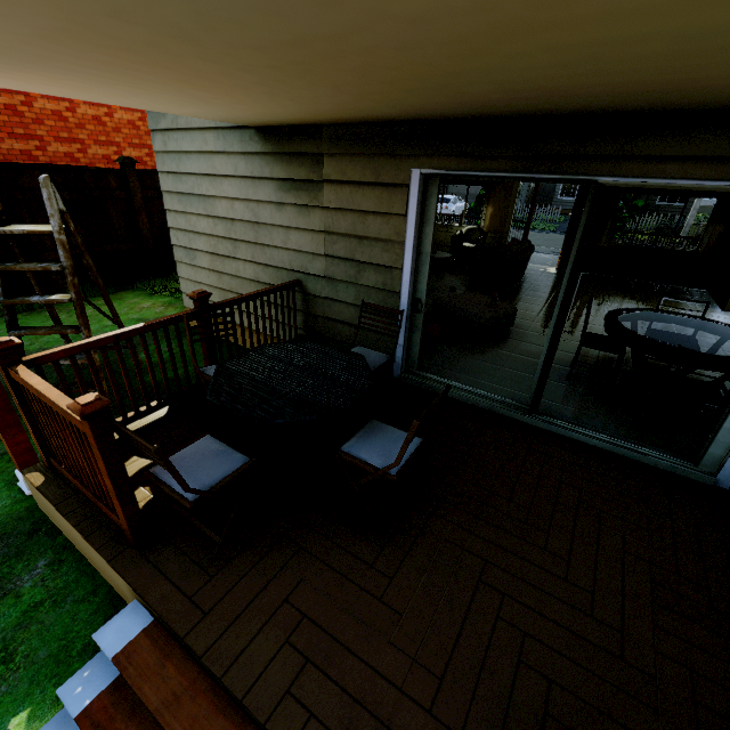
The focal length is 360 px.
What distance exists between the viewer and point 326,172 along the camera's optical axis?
3746 millimetres

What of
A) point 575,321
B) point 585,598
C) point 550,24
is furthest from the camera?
point 575,321

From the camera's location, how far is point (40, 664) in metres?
2.01

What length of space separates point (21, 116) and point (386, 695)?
14.4 meters

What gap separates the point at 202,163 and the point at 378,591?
5122mm

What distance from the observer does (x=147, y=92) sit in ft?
7.79

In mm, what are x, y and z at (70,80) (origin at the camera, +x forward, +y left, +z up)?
(2104, 1699, 1640)

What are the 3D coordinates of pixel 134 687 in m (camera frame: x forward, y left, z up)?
(1.67, 1.06, -1.48)

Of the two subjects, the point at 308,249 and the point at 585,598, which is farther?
the point at 308,249

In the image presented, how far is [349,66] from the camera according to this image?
5.20ft

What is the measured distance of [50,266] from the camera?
3.43 metres

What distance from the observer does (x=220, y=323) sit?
3.33 meters

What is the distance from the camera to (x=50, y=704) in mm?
1861

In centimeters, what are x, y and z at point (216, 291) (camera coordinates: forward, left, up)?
(551, 225, 111)

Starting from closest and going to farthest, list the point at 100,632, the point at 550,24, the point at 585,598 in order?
the point at 550,24 → the point at 100,632 → the point at 585,598

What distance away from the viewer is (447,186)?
100ft

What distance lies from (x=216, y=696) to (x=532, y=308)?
678cm

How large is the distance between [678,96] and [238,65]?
7.11 feet

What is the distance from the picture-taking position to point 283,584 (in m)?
2.07

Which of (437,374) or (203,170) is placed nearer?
(437,374)

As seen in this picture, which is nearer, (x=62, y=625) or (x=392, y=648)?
(x=392, y=648)

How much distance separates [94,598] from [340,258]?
3.50m

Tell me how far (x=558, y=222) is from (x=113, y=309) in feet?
93.5
